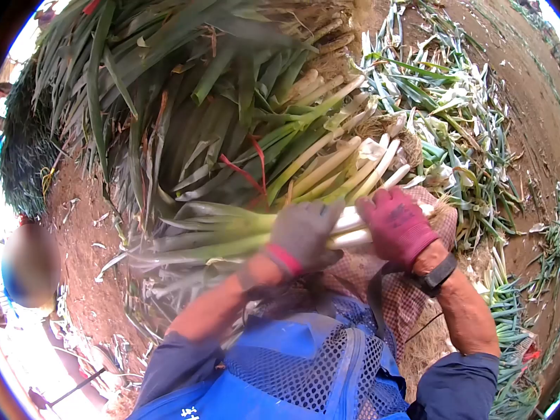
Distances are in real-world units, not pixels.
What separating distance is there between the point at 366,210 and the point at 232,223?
0.242m

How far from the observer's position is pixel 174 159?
44.1 cm

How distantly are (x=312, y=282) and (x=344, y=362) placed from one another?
23.2 centimetres

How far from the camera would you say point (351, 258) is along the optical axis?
417mm

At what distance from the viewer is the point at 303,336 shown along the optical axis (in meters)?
0.249

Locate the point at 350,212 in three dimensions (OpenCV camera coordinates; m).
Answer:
(0.113, 0.004, 0.333)

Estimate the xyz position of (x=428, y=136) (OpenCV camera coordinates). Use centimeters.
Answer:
(52.1, -26.7, 59.5)

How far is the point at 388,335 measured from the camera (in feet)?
1.089

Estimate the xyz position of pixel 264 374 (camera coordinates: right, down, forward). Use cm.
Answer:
(-2.2, 19.1, 19.6)

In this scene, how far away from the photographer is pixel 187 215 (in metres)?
0.449

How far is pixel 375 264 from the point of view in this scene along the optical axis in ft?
1.405

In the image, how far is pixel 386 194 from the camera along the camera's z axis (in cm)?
30.2

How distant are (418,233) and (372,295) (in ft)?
0.572

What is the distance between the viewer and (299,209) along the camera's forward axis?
1.085 feet

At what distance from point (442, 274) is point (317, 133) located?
439 mm

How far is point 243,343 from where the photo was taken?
10.66 inches

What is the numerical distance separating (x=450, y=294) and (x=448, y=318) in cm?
4.6
